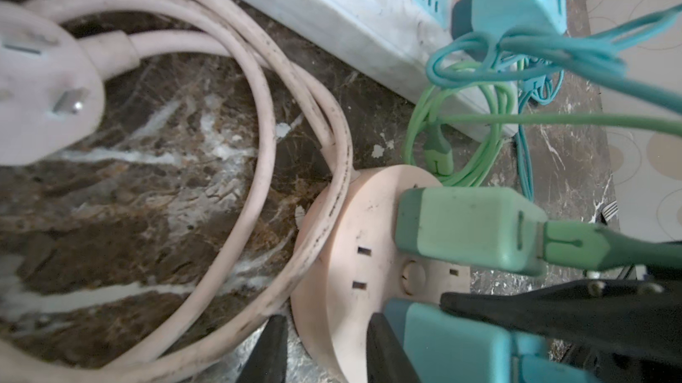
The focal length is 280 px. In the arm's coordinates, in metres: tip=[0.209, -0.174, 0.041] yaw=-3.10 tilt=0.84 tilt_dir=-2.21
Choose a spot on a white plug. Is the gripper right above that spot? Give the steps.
White plug: pixel (15, 85)
Spot straight below the gripper: (277, 308)
Offset right in the picture ≈ -0.081 m
Offset up in the picture ≈ 0.064 m
Picture right, in the arm's axes = (cos(yaw), sin(yaw)) = (cos(-3.10), sin(-3.10)) = (-0.999, -0.042)
Picture up, in the arm's axes = (-sin(yaw), cos(yaw)) = (0.042, -0.999)
Move = offset right × picture right + offset up × picture up = -0.081 × (-0.999, -0.042) + 0.064 × (0.042, -0.999) = (0.084, -0.061) m
Target = tip + move = (0.209, -0.174) + (0.084, -0.061) = (0.293, -0.235) m
Distance to move = √(0.084² + (-0.061)²) = 0.104 m
Lined up (within 0.02 m)? 0.104 ≥ 0.02, so no
